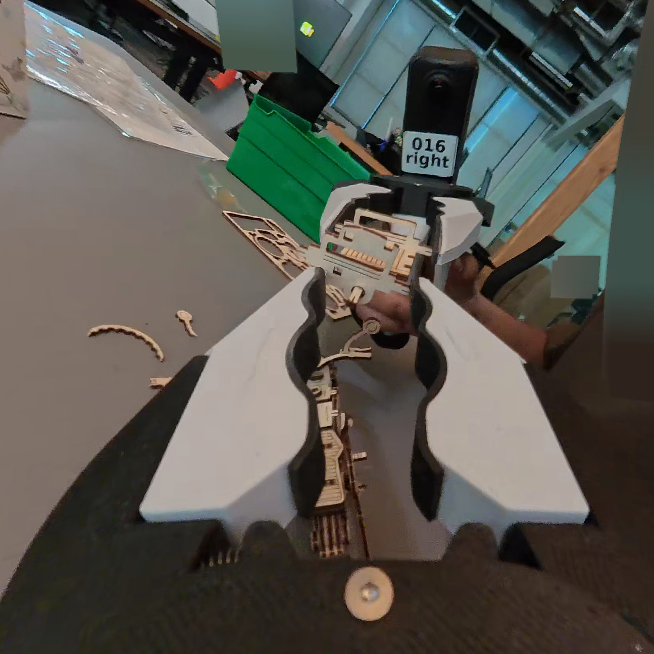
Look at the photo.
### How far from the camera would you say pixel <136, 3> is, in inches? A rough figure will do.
about 81 inches

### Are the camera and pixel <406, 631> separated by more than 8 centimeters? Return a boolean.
false

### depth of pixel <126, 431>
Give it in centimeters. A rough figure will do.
about 8 centimeters

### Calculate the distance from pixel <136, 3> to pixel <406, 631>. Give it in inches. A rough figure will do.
about 107 inches

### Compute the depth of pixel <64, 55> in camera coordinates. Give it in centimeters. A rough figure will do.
about 51 centimeters

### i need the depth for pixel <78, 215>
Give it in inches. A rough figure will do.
about 11 inches

